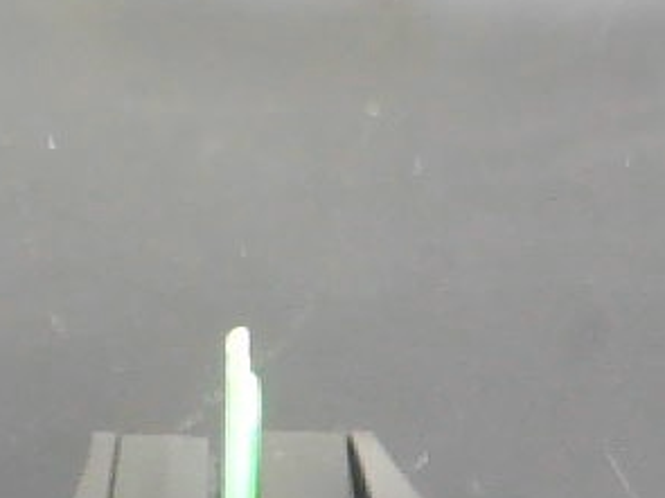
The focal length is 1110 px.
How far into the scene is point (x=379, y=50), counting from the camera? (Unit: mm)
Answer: I'd say 496 millimetres.
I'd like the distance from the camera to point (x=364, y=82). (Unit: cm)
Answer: Looks like 48.2 centimetres.
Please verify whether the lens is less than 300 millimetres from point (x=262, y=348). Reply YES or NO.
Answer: NO
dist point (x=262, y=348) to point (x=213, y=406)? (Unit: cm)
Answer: Somewhere around 2.9 centimetres.
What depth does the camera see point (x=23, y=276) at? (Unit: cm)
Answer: Roughly 40.9 centimetres from the viewpoint.
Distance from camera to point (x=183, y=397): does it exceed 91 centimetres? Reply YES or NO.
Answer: NO
